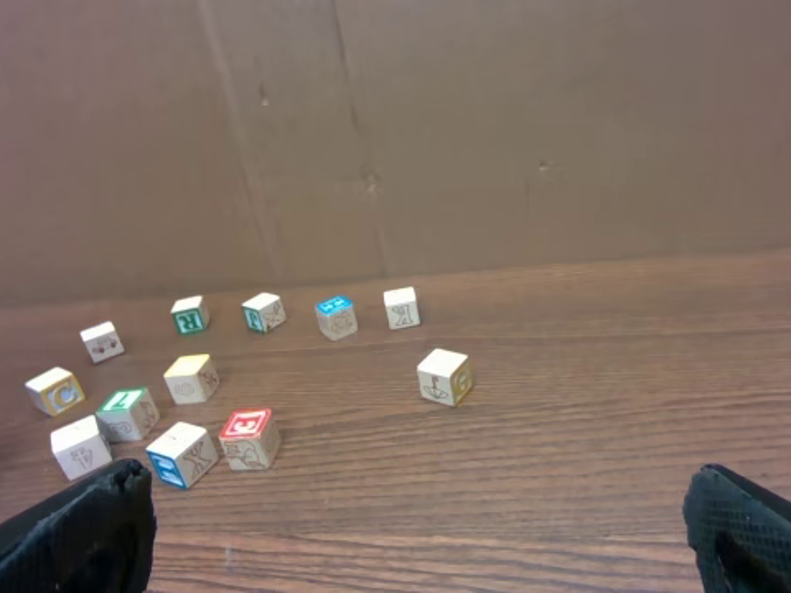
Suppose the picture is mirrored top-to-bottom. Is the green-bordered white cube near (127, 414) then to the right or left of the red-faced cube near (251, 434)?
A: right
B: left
B: left
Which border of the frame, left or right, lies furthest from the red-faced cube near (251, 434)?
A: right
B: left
A: right
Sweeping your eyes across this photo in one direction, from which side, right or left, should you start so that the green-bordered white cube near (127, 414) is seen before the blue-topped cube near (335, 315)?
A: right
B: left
B: left
